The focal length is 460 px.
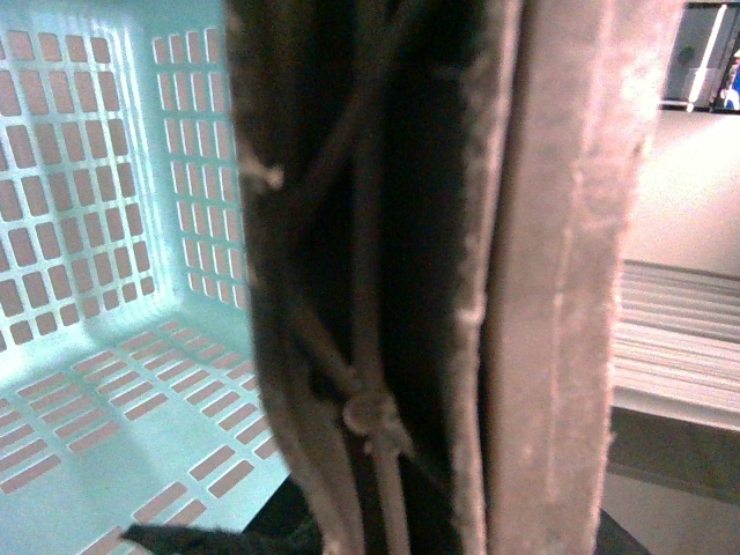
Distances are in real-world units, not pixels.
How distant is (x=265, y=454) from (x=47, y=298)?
0.170 metres

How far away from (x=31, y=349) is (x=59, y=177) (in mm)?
106

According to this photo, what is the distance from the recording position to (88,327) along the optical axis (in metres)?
0.303

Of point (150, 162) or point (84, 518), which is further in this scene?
point (150, 162)

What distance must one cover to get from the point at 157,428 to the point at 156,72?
0.215m

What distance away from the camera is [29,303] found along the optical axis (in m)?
0.275

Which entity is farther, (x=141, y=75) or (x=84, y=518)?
(x=141, y=75)

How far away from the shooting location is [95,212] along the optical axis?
0.291m

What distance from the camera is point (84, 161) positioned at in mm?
278

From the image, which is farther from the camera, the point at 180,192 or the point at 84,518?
the point at 180,192

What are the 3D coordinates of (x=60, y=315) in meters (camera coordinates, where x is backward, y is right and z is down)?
(-0.290, -0.196, 0.020)

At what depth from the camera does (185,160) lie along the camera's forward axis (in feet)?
1.005

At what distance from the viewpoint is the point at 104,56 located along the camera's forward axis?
0.886 feet

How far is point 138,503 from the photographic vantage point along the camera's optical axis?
8.38 inches

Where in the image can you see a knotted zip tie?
(370, 417)

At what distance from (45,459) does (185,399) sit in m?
0.072

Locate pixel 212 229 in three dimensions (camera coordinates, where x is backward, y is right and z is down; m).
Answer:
(-0.320, -0.109, -0.038)

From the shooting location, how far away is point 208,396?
277 millimetres
